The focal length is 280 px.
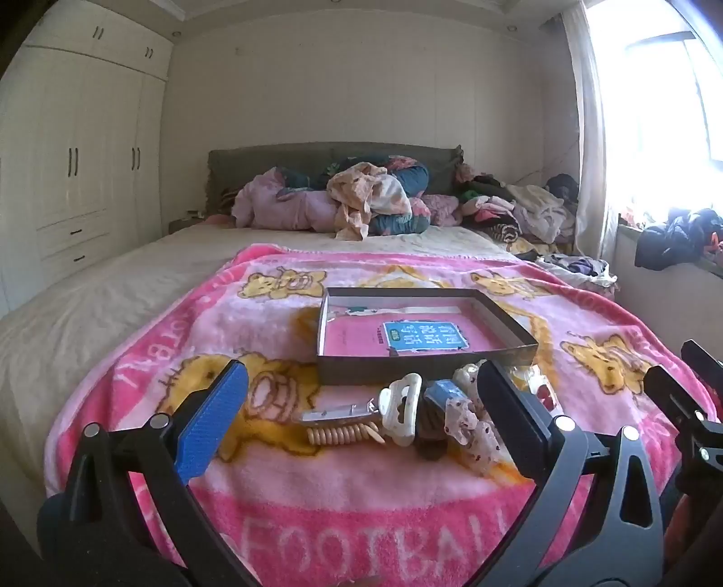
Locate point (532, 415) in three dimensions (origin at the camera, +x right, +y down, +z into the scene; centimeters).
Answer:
(5.2, 3.9, 6.6)

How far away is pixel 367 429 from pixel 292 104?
2596 millimetres

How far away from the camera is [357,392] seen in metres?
0.304

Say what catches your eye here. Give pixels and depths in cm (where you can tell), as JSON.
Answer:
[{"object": "shallow dark box", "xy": [511, 320], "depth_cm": 40.9}, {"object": "pink cartoon blanket", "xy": [362, 506], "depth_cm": 17.3}, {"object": "wardrobe", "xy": [77, 171]}, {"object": "beige coil tie", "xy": [335, 435]}, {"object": "dotted bow", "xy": [470, 429], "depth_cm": 21.1}]

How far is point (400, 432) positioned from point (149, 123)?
126.12 inches

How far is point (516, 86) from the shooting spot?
1901mm

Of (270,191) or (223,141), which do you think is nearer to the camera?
(270,191)

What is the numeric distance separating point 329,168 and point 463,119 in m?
1.395

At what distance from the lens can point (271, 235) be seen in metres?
1.322

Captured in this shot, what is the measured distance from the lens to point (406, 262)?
82.5cm

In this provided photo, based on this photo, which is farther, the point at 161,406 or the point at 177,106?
the point at 177,106

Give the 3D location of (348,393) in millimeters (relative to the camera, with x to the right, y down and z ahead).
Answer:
(-14, 121, 302)

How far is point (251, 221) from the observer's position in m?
1.586

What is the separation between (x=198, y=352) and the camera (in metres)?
0.358

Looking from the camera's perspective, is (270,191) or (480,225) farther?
(480,225)

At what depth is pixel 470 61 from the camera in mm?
1852

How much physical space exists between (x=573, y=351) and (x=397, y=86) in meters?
2.507

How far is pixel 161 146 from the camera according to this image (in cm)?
207.5
